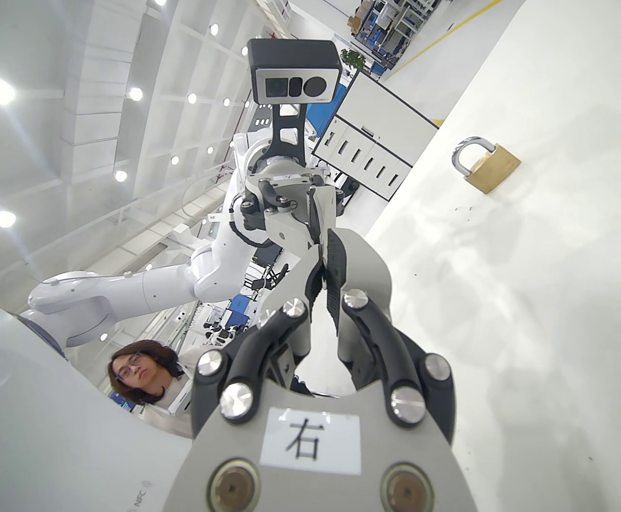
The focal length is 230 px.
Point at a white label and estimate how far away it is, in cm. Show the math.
Position in the image: (301, 440)
Endpoints: (264, 436), (360, 446)
Apparent span = √((360 - 264)² + (446 - 436)²) = 97 px
Actual span ≈ 2.5 cm
Depth = focal length · actual span / apparent span = 230 · 2.5 / 97 = 5.9 cm
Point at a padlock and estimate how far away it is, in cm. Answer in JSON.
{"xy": [497, 164], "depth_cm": 24.2}
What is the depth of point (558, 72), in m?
0.227
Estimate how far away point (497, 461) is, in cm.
13.8
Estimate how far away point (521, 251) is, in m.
0.195
